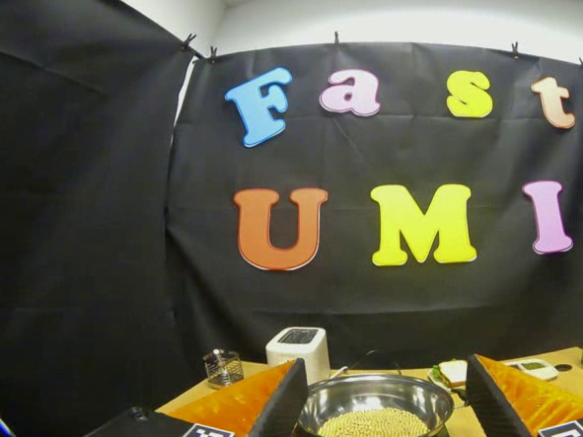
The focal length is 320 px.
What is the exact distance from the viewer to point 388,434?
0.348m

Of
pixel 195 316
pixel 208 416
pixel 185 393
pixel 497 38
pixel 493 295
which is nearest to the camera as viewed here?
pixel 208 416

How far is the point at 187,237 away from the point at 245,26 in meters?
1.940

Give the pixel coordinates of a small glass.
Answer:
(223, 368)

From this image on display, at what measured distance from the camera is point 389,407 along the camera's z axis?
438 millimetres

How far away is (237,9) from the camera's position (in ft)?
6.764

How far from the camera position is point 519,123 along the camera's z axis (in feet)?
3.010

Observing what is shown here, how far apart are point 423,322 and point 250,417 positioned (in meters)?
0.918

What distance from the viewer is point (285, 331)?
0.768 m

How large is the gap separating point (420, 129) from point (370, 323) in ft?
2.514

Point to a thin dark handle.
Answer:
[399,366]

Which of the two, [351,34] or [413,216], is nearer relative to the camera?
[413,216]

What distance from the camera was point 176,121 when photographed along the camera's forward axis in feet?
3.859

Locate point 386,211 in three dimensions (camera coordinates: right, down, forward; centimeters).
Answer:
(30.1, -2.6, 97.4)

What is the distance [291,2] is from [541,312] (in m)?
2.749

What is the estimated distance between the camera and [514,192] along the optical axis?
0.873 m

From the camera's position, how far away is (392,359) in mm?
854

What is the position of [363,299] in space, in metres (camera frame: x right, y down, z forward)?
(0.212, 0.284, 0.922)

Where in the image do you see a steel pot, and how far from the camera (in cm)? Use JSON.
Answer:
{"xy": [376, 406], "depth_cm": 44.7}

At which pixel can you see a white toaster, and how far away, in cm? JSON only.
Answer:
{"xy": [297, 349], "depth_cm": 63.0}

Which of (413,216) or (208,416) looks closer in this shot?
(208,416)
